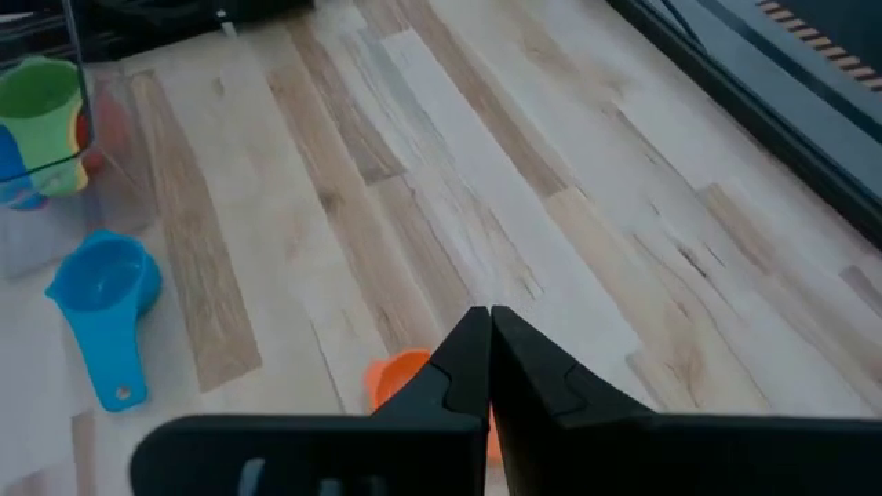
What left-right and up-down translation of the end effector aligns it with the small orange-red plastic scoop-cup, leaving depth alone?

Left by 4.9 cm, down by 12.7 cm.

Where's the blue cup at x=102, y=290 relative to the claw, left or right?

Left.

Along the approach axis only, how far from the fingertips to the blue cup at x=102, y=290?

22.2 cm.

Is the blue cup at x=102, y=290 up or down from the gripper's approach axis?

Down.

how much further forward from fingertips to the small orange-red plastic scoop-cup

15.6 cm.

